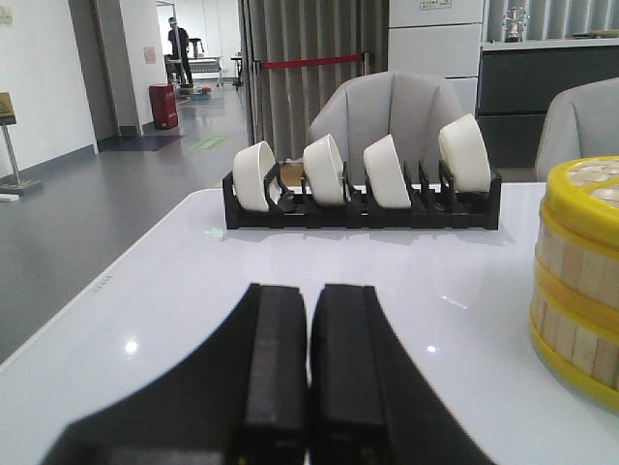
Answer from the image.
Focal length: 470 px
From the viewpoint of this photo, the surface at (347, 199) is 709 mm away.
Looking at the surface at (103, 429) and the surface at (436, 212), the one further back is the surface at (436, 212).
By my estimate, the surface at (342, 253) is 635 mm from the camera.
